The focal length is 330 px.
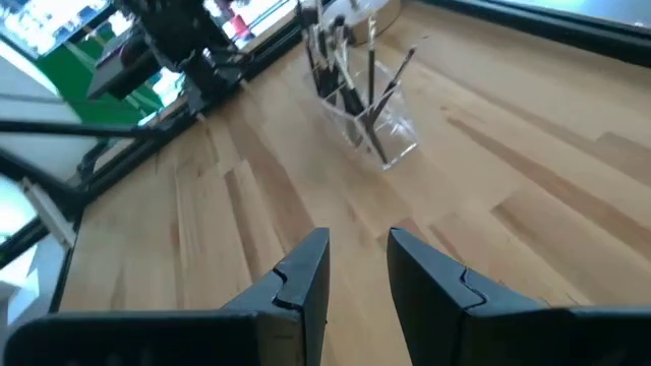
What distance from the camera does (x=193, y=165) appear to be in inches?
21.70

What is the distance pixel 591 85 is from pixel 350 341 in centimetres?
30.8

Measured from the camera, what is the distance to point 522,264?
23.6 cm

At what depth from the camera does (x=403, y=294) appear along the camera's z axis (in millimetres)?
89

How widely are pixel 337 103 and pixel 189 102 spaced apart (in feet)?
1.409

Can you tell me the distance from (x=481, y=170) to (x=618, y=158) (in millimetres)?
96

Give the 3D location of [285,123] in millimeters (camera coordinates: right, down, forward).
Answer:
(-68, -91, 494)

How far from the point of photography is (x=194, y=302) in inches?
14.36

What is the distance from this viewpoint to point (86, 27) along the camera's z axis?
2604mm

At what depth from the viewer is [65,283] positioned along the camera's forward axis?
518 millimetres

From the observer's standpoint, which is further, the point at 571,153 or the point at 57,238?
the point at 57,238

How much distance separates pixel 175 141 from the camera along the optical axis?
63.8 cm

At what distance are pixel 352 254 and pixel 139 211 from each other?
0.410 metres

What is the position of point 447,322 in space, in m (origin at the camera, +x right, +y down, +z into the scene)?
(0.023, 0.027, 0.064)

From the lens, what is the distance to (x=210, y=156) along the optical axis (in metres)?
0.544

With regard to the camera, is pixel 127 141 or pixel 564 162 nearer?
pixel 564 162

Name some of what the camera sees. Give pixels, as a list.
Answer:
- small clear holder (378, 130)

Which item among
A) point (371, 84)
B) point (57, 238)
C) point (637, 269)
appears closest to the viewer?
point (637, 269)
